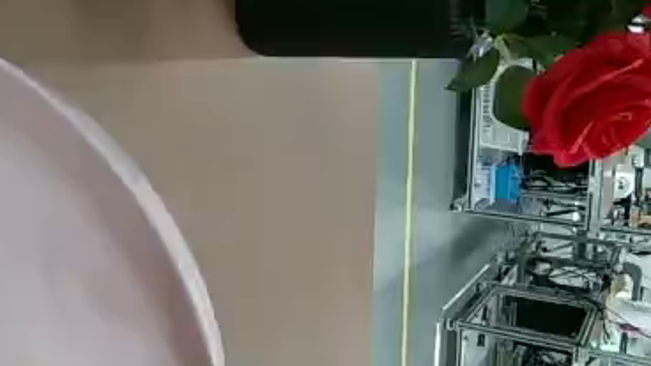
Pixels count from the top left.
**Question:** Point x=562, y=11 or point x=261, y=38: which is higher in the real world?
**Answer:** Point x=562, y=11 is higher.

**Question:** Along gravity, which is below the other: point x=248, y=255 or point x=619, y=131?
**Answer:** Point x=248, y=255 is lower.

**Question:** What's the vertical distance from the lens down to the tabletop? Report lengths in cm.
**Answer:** The camera is at 33.4 cm.

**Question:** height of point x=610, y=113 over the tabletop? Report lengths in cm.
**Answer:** It's 29.4 cm up.

